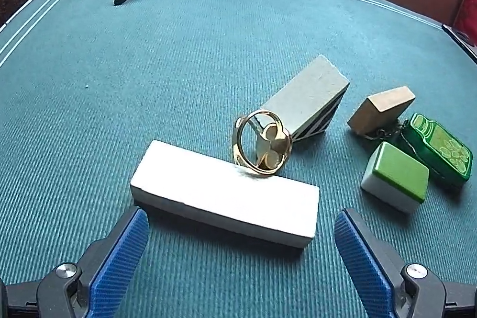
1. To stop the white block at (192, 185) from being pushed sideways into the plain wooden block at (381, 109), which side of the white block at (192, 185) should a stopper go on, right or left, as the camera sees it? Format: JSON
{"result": "right"}
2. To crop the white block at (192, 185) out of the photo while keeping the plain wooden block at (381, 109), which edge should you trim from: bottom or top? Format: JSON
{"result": "bottom"}
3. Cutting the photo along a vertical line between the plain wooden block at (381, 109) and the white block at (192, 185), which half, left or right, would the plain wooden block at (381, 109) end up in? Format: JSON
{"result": "right"}
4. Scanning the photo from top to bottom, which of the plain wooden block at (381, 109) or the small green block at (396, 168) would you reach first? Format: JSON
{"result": "the plain wooden block"}
